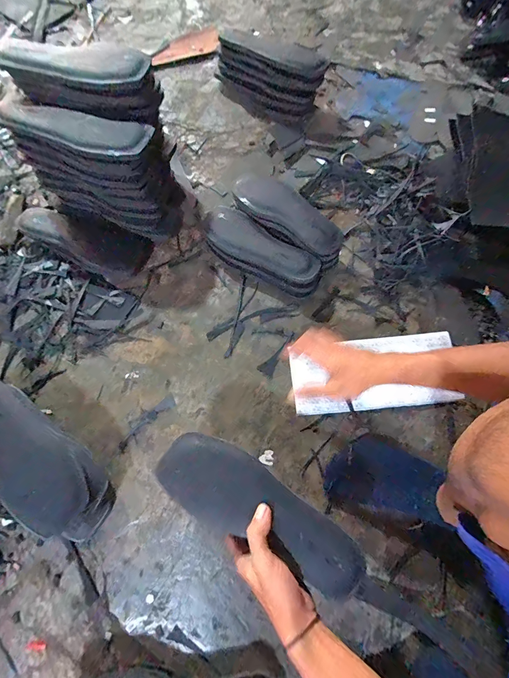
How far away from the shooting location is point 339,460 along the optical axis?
0.51 metres

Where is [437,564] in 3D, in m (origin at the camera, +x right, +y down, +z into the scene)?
(0.268, 0.330, 0.463)

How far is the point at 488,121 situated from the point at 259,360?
67.7 centimetres

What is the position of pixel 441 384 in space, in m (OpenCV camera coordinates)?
(0.224, 0.054, 0.378)

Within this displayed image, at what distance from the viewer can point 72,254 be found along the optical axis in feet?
2.03

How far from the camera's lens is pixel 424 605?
17.34 inches

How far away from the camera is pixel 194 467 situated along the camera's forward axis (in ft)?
1.26

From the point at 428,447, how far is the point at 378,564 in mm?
188

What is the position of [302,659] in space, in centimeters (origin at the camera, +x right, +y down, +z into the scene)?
(4.5, 30.2, 29.9)

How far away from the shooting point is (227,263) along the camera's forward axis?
62.0 centimetres

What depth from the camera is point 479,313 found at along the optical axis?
23.09 inches

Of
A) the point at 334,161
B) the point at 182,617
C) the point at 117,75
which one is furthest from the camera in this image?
the point at 334,161

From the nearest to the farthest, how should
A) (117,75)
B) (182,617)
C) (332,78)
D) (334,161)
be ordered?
(182,617) < (117,75) < (334,161) < (332,78)

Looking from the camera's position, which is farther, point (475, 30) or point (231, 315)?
point (475, 30)

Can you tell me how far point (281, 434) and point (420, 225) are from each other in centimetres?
46.9

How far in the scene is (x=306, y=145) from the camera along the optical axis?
715 millimetres

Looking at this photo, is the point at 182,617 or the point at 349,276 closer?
the point at 182,617

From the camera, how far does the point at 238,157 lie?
0.74 metres

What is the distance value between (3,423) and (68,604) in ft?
0.91

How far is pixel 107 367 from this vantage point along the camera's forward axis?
560 millimetres

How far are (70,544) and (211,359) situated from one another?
1.133ft

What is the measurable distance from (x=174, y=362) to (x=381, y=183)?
0.56 metres
